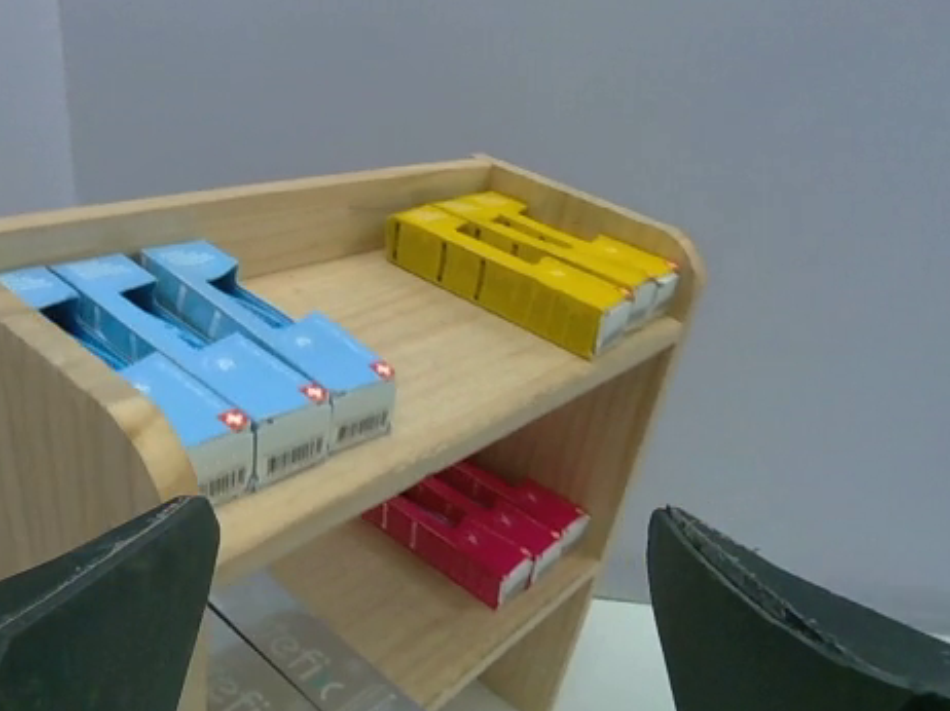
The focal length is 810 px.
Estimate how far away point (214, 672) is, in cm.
45.1
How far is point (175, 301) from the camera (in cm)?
38.2
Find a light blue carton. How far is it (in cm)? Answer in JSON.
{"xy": [202, 292], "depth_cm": 37.3}
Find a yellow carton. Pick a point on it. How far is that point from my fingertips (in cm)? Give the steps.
Where the fingertips would meet: at (429, 523), depth ≈ 14.9 cm
Yellow carton: at (568, 307), depth ≈ 45.7 cm
Forward = object depth - fingertip depth = 45.7 - 14.9 = 30.8 cm
Right of the fingertips ≈ 6.8 cm
Down from the fingertips ≈ -8.7 cm
Straight-line distance = √(forward² + right² + down²) = √(30.8² + 6.8² + (-8.7)²) = 32.7 cm
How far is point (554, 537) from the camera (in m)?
0.61
